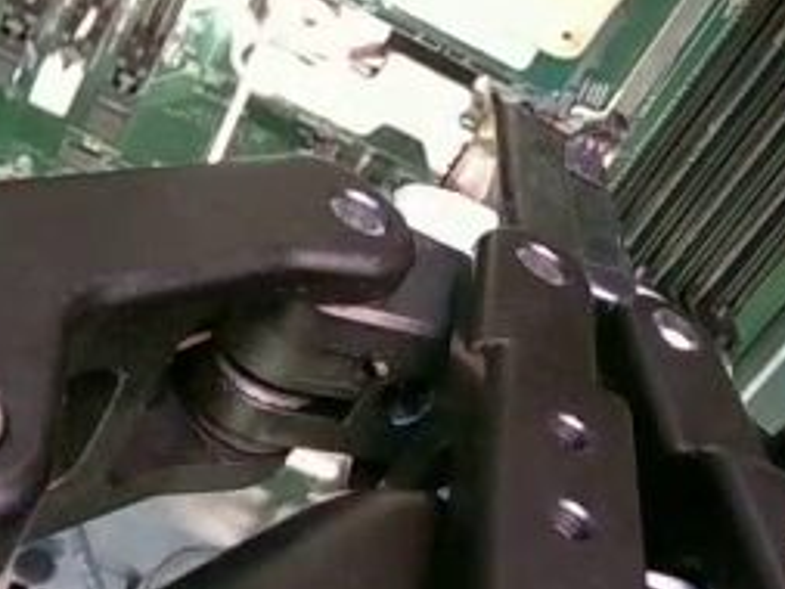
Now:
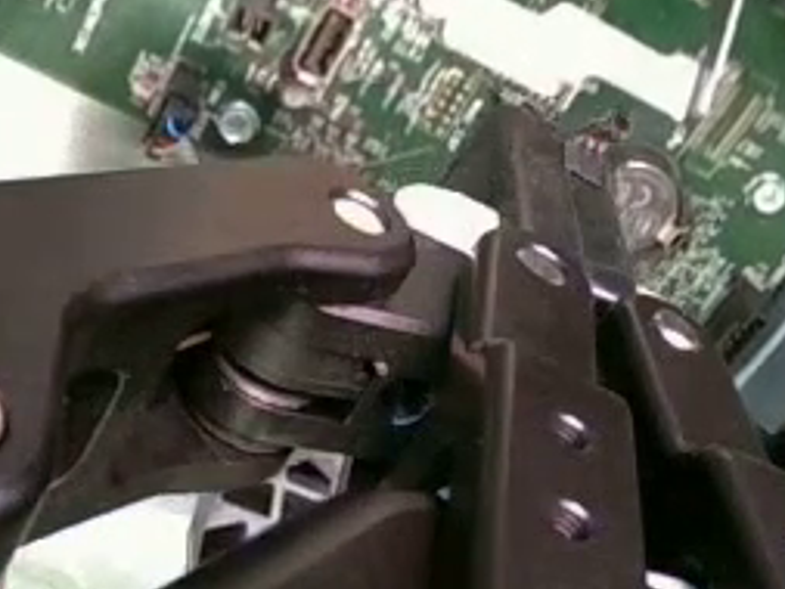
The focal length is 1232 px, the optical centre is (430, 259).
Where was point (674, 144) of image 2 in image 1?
hidden
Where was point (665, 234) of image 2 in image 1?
hidden
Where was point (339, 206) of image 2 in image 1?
on the gripper
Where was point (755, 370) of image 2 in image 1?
out of view
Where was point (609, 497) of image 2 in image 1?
on the gripper
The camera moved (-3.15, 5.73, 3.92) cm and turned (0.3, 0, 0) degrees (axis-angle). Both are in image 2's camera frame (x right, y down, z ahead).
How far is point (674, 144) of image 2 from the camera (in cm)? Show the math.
Match in image 1: hidden, so can't triangulate
Depth ≈ 23.0 cm
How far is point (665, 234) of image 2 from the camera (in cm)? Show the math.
Match in image 1: hidden, so can't triangulate
Depth ≈ 23.4 cm
